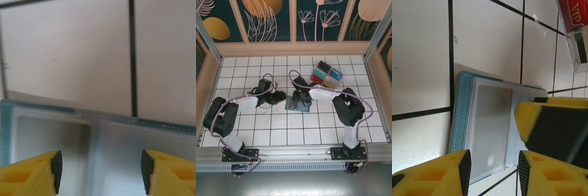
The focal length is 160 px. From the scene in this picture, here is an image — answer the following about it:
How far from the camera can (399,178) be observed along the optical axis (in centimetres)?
6.0

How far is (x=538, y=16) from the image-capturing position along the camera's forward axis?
0.216 meters

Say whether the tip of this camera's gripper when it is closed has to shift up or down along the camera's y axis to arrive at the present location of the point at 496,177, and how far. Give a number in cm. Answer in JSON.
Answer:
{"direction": "down", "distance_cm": 5.9}

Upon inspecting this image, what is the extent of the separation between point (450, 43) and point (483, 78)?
0.040 m

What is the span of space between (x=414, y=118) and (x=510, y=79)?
112mm

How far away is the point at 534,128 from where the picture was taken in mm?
126

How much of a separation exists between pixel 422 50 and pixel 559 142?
11.8cm

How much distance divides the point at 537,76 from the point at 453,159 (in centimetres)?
18.7

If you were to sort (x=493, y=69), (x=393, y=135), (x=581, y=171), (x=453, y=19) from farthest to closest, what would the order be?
(x=493, y=69)
(x=453, y=19)
(x=393, y=135)
(x=581, y=171)

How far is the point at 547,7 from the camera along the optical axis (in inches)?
9.07

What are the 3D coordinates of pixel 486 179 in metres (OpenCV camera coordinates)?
(-0.004, 0.088, 0.173)

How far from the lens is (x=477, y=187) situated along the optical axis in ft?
0.552

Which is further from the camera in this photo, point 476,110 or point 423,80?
point 476,110

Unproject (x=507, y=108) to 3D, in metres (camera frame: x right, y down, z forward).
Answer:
(0.019, 0.012, 0.175)

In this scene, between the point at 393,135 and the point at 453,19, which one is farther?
the point at 453,19

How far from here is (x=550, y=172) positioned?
0.226ft

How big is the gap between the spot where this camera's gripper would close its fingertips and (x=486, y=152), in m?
0.066

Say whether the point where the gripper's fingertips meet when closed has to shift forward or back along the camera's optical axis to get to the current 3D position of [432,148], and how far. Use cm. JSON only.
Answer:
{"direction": "forward", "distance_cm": 3.3}

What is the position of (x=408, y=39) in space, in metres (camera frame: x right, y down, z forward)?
(-0.053, -0.038, 0.106)

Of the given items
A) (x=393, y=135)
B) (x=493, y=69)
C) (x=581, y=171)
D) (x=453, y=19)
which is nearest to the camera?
(x=581, y=171)

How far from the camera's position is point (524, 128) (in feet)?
0.440

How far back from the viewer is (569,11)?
255mm

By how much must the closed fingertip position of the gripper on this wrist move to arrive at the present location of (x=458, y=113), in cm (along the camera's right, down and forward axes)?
(-2.8, -2.2, 3.9)

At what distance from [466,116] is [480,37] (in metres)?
0.073

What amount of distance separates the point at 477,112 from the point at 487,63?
49 millimetres

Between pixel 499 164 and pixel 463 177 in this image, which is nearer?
pixel 463 177

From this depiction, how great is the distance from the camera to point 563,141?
114 mm
